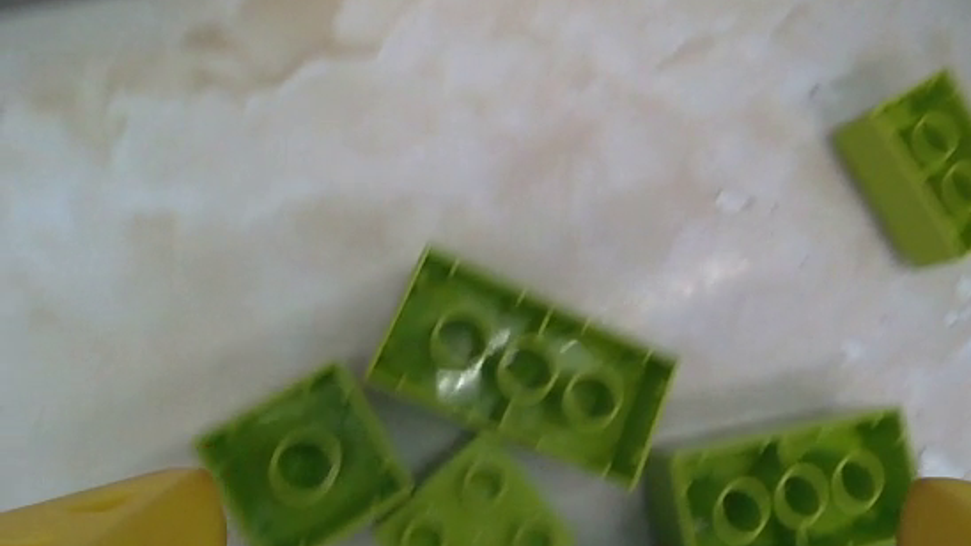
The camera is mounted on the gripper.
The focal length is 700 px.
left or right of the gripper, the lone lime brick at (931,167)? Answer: right
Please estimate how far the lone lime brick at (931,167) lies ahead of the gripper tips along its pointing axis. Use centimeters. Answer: 11.9
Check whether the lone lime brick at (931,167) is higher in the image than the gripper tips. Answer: yes
